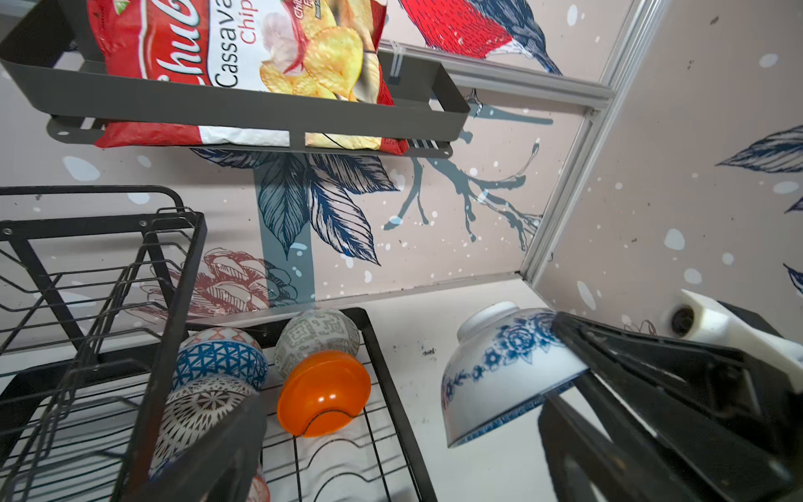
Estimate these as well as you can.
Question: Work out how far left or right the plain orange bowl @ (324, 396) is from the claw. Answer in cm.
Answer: The left/right gap between the gripper fingers and the plain orange bowl measures 9.8 centimetres left.

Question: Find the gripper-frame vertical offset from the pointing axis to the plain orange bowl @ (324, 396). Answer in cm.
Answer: The TCP, moving up or down in gripper coordinates to center on the plain orange bowl @ (324, 396), needs to go 24.5 centimetres down.

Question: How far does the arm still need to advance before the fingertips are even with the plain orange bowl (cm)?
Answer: Depth-wise, along the approach, the plain orange bowl lies in front of the fingers by 18.5 centimetres.

